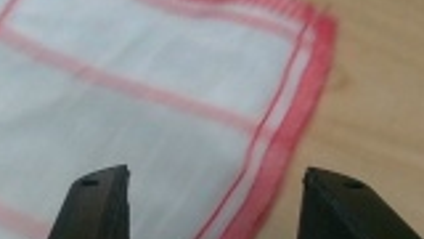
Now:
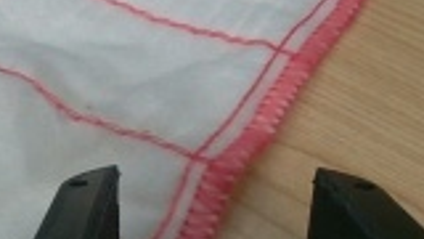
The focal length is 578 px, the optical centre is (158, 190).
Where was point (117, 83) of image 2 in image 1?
out of view
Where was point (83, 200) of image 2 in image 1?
on the gripper
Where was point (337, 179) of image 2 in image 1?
on the gripper
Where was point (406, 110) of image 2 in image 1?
out of view
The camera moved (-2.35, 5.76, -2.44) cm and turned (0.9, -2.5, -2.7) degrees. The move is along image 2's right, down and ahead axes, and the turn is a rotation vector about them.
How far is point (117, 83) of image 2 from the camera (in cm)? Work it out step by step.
Same point in image 1: out of view, so can't triangulate
Depth ~ 15.4 cm
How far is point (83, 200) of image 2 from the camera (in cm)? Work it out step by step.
Same point in image 1: it moves with the camera, so can't triangulate
Depth ~ 8.7 cm
